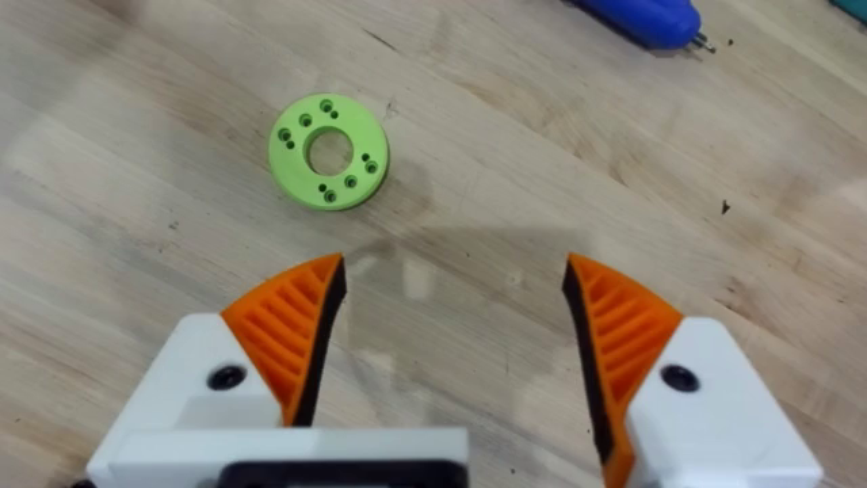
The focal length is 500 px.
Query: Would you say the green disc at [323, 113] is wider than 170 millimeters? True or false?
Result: false
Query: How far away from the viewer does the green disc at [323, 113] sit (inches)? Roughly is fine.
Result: approx. 15 inches
